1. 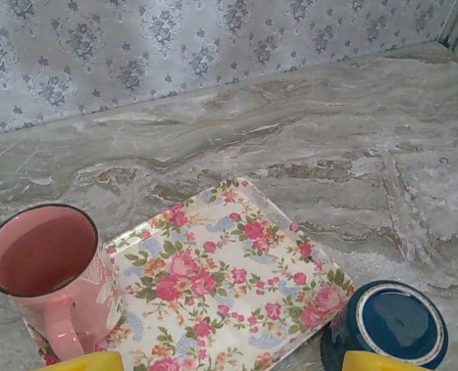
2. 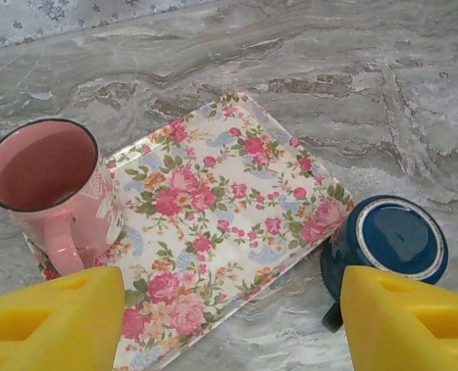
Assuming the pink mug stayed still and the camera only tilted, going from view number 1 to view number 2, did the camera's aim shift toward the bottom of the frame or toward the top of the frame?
Toward the bottom of the frame.

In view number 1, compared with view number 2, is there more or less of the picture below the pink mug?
Less.

